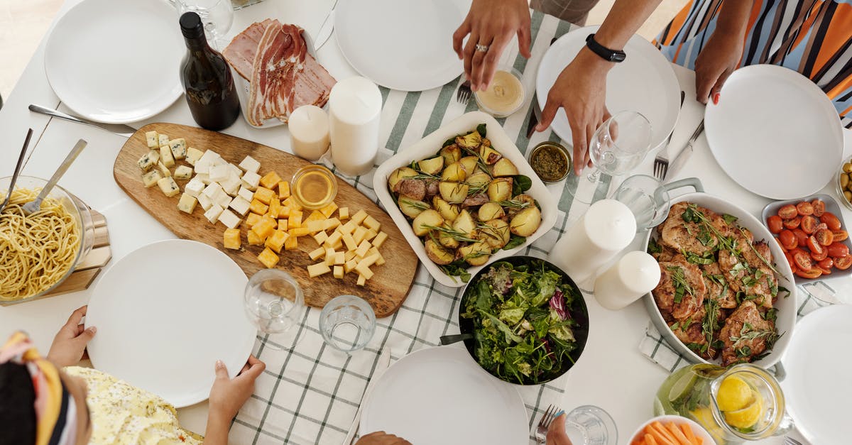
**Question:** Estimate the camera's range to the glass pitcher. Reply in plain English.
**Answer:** The glass pitcher sits 0.919m from the camera.

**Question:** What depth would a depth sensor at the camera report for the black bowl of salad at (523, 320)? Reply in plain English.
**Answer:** The black bowl of salad at (523, 320) lies at roughly 0.979m from the camera.

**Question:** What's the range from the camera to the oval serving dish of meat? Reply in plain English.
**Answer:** The z-distance from the camera to the oval serving dish of meat is 1.049m.

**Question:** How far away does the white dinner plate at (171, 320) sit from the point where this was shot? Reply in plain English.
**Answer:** The white dinner plate at (171, 320) lies at roughly 1.006m from the camera.

